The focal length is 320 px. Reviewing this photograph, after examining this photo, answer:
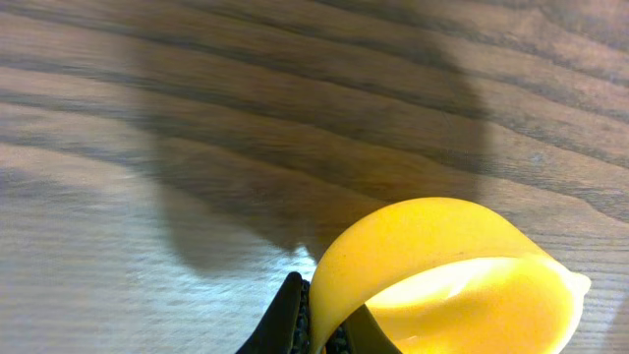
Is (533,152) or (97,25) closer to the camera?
(97,25)

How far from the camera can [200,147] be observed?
91 mm

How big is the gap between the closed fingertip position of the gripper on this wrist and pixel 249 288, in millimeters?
26

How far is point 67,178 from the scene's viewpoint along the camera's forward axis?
0.292 feet

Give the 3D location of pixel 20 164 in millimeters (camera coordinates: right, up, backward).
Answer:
(-81, 3, -86)

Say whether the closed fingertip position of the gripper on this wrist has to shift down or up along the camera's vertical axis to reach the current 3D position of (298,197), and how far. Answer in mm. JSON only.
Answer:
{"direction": "up", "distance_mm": 28}

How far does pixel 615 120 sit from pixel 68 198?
0.175m

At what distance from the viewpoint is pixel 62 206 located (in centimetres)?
9.1

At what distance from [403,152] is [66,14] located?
0.317 feet

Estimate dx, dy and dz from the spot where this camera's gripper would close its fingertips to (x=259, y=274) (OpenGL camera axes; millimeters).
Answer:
(-18, 1, -11)

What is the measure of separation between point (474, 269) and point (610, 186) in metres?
0.066

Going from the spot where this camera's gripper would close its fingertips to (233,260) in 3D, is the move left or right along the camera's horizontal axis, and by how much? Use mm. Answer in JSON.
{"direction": "left", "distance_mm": 26}

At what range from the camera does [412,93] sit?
0.095 meters

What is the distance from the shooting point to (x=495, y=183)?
0.108 m

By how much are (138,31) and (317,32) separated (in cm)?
4.6

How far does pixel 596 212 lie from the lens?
0.118 m

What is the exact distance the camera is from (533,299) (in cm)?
9.0

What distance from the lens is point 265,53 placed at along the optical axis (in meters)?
0.086

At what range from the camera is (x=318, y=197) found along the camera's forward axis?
101 mm

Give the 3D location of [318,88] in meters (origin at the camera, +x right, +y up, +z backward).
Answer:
(0.001, 0.025, -0.090)

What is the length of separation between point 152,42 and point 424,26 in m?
0.073

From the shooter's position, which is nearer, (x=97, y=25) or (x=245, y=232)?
(x=97, y=25)

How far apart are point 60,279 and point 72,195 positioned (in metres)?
0.029

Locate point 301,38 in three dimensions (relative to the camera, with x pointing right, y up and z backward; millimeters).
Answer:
(-4, 37, -86)
